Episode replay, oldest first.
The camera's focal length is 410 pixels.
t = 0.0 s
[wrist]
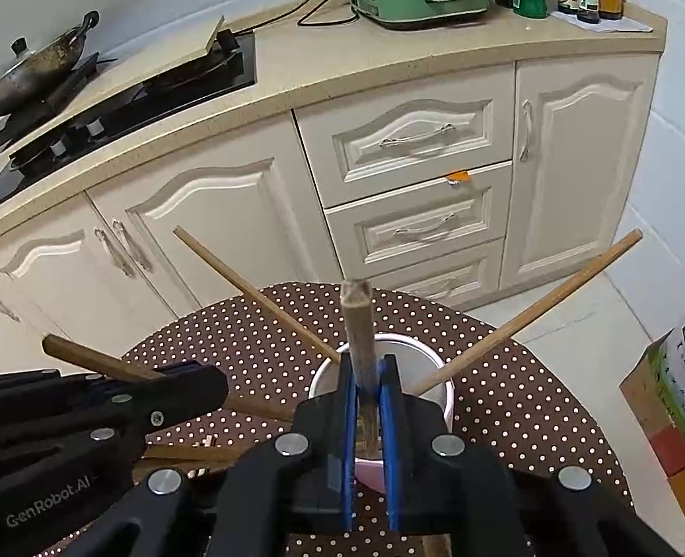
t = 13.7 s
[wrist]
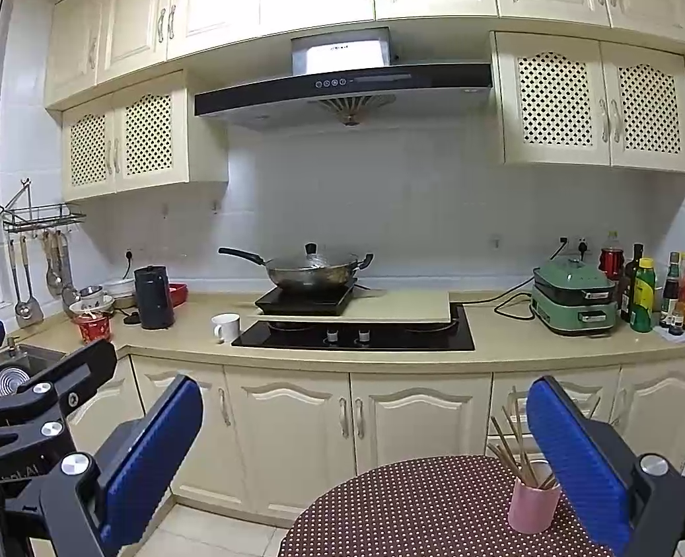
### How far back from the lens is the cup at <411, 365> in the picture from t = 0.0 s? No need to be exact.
242 millimetres.

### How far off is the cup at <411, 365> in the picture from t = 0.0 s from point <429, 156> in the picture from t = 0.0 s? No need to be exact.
569 millimetres.

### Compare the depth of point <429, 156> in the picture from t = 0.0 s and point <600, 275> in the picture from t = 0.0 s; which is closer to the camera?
Point <429, 156> in the picture from t = 0.0 s.

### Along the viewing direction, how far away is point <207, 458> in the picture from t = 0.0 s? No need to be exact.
138 millimetres.

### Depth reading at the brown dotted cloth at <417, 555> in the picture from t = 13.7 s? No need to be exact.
530 millimetres.

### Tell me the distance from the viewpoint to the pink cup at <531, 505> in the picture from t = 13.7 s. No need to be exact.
514 millimetres.

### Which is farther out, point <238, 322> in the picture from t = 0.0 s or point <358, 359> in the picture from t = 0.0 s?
Point <238, 322> in the picture from t = 0.0 s.

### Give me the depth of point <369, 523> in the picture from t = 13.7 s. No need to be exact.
615 millimetres.

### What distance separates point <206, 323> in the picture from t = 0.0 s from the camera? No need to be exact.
418 millimetres.

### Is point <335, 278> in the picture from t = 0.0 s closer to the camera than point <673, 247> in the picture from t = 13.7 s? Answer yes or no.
Yes.

